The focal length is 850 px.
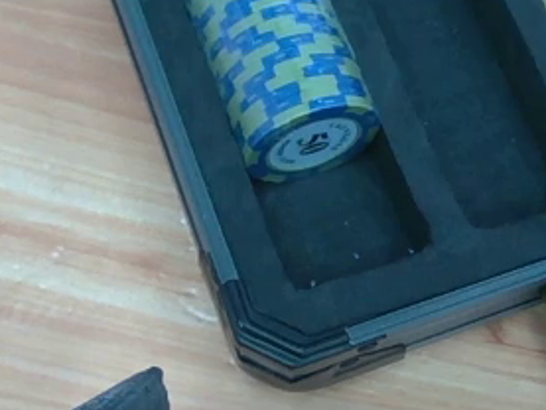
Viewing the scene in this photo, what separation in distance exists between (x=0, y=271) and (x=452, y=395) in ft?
0.475

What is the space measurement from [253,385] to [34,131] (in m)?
0.110

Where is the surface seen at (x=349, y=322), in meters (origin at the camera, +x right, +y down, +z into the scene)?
(0.020, 0.030, 0.218)

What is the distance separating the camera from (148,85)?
0.255m

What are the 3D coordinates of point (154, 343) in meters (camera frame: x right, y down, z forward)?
(-0.035, 0.043, 0.267)

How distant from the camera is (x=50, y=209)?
0.284 meters

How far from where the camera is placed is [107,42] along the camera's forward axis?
0.310 metres

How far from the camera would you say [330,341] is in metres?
0.216

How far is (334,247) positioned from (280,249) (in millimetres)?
15

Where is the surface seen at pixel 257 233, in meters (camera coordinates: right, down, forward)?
(-0.003, 0.008, 0.228)

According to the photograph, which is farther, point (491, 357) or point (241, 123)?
point (491, 357)

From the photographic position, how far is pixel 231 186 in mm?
233

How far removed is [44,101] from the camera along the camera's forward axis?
11.80 inches

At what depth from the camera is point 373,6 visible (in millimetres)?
279

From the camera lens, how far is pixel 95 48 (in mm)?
309

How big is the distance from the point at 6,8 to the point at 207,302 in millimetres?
125

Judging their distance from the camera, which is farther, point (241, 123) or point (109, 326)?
point (109, 326)

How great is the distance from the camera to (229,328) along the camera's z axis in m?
0.220

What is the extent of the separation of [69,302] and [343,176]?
9.3 cm

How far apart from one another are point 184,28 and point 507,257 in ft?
0.364
